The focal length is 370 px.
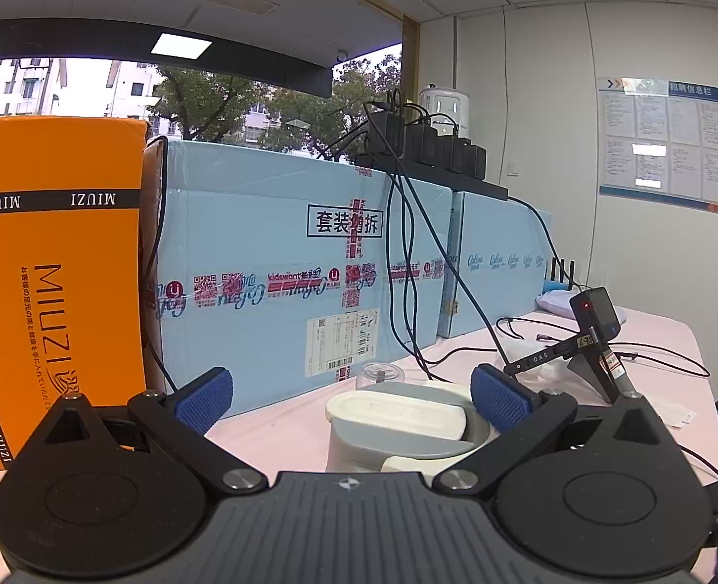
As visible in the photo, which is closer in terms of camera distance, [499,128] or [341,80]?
[499,128]

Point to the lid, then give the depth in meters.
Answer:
(399, 413), 0.134 meters

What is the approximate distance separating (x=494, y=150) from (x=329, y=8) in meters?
1.894

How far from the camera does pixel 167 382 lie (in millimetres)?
315

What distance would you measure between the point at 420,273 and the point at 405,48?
3050mm

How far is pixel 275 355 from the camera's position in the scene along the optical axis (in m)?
0.414

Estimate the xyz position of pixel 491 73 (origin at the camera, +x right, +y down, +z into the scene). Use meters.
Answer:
(1.027, -1.655, 2.351)

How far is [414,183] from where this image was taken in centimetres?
53.9

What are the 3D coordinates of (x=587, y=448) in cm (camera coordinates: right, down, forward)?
(5.0, 3.5, 6.5)

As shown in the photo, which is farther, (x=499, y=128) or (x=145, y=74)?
(x=145, y=74)

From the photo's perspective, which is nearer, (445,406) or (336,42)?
(445,406)

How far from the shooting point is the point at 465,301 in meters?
0.729

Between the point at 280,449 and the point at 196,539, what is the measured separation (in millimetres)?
322

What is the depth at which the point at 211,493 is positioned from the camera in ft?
0.199

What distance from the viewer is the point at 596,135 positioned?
190.6cm

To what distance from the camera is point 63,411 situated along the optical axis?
7.2 cm

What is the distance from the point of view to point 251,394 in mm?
398

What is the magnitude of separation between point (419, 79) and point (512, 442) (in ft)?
10.918
